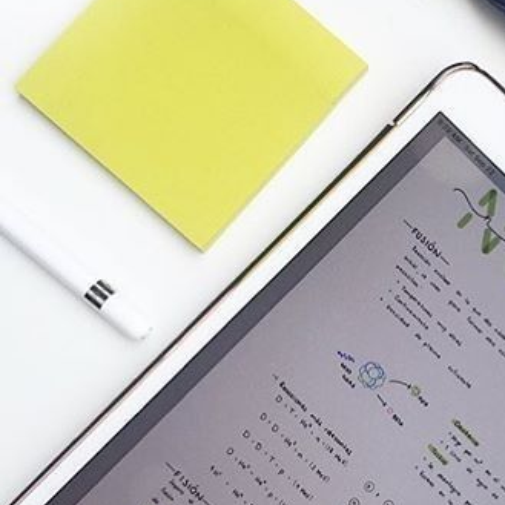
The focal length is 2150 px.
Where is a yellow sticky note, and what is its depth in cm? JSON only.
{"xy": [192, 77], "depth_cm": 66.6}
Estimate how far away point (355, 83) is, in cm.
67.2
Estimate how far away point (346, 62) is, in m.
0.670
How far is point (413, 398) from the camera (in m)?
0.662
